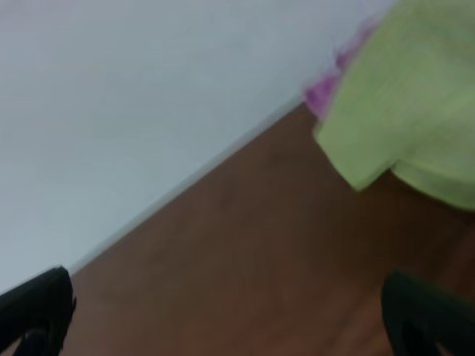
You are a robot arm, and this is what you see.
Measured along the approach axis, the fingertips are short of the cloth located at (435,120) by 21.2 centimeters.
